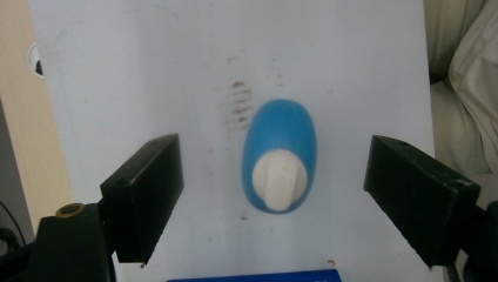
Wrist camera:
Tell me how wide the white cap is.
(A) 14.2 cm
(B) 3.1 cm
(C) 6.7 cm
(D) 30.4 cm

B

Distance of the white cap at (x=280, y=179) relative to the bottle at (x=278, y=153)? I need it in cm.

1.7 cm

